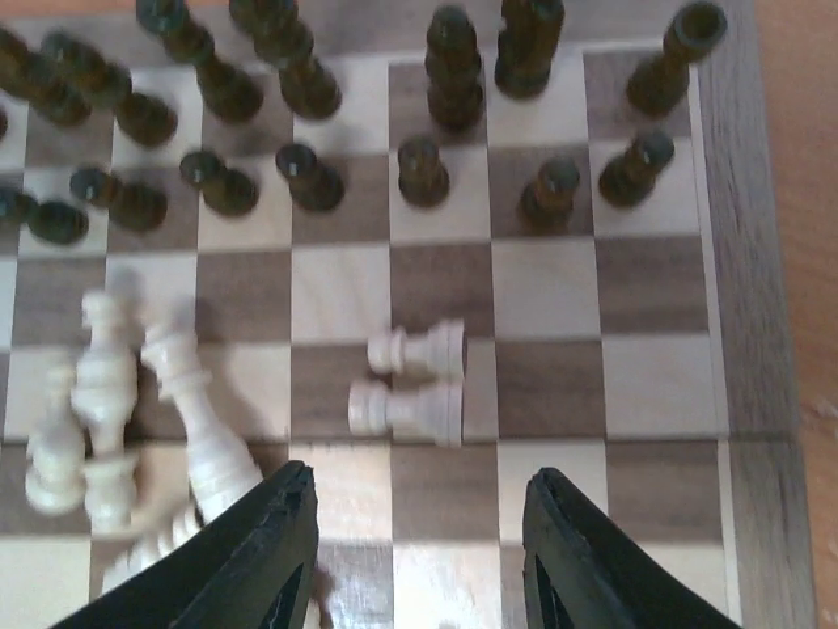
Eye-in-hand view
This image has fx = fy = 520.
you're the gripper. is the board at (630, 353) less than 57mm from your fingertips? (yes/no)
no
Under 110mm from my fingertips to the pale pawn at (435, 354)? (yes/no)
yes
